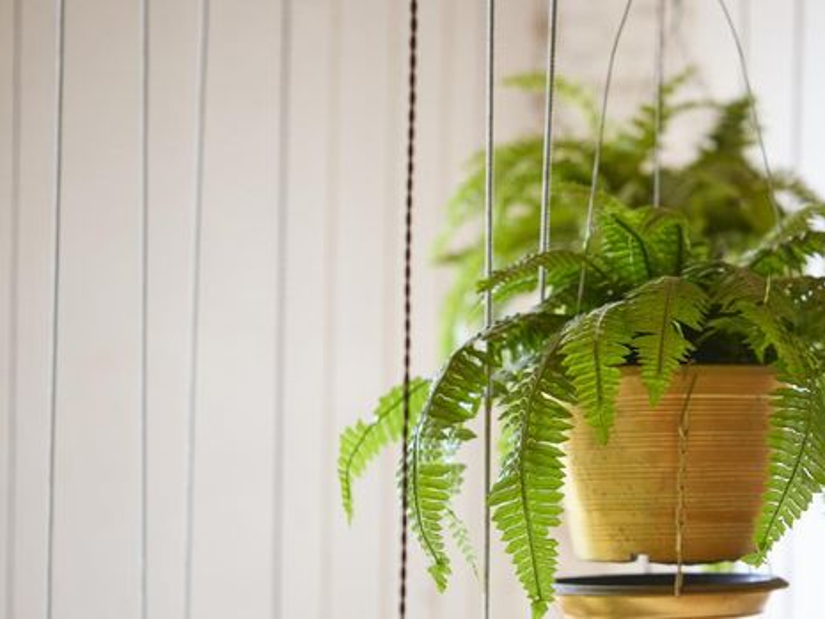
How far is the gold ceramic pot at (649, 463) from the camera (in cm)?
147.6
